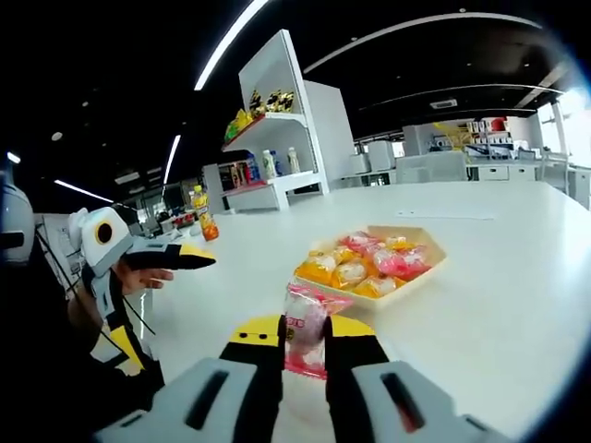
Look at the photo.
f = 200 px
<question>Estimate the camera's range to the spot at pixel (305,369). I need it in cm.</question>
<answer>I'd estimate 9.5 centimetres.</answer>
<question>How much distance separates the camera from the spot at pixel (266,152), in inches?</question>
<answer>It's 41.2 inches away.</answer>
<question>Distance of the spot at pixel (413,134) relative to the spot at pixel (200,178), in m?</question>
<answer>Roughly 7.493 metres in a straight line.</answer>
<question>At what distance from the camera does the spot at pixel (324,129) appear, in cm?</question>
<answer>Its depth is about 280.1 centimetres.</answer>
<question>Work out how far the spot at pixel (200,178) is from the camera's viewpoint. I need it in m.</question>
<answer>Somewhere near 6.092 metres.</answer>
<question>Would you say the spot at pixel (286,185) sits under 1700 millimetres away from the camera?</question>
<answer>Yes</answer>
